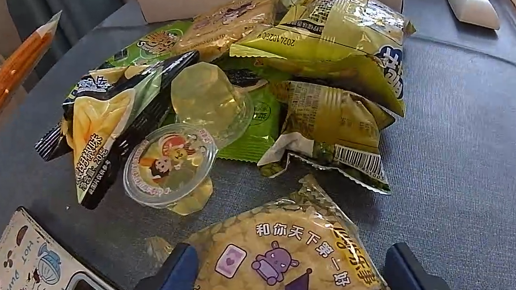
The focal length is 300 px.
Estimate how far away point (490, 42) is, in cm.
20.9
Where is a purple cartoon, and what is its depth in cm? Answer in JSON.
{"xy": [271, 264], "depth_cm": 10.5}
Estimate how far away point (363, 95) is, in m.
0.148
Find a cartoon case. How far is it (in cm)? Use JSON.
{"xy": [46, 286], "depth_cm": 11.4}
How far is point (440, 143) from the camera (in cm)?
15.3
